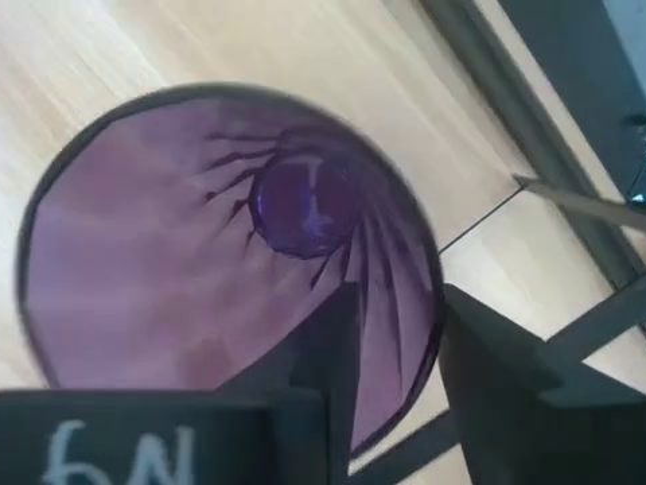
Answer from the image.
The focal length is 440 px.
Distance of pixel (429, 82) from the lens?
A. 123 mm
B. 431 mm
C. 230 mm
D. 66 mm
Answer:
C
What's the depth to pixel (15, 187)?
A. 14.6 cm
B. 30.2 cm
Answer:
B
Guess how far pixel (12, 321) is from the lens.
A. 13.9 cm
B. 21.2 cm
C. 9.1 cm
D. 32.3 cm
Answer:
D
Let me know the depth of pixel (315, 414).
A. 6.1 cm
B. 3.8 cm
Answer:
A
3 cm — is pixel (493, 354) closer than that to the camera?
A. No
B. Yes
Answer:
A
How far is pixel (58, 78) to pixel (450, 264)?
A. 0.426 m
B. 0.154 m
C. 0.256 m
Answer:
C
